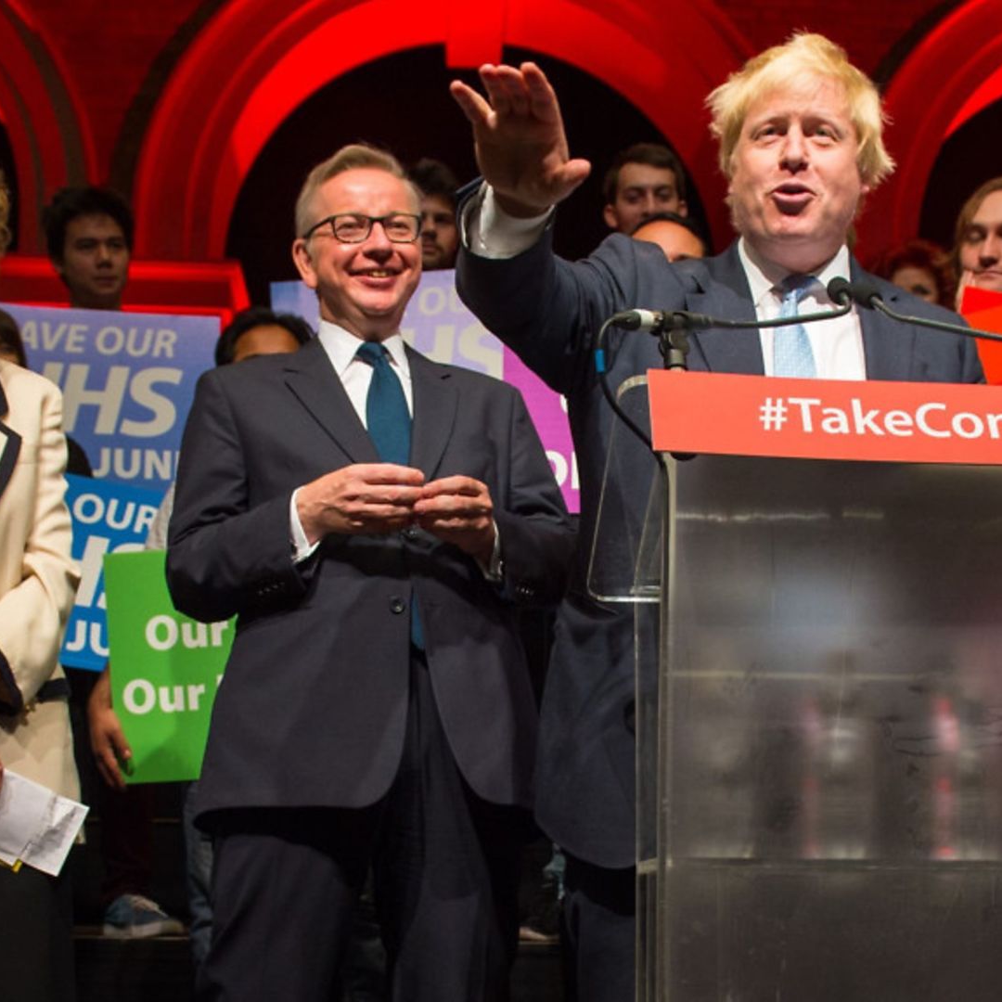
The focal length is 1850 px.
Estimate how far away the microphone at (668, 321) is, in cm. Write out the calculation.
Opposite edges: (608, 319), (729, 325)
Real size parallel to the image plane ≈ 12.1 cm
Size in the image = √((729 − 608)² + (325 − 319)²) = 121 px
Depth = focal length × real size / size in the image = 1850 × 12.1 / 121 = 185.0 cm
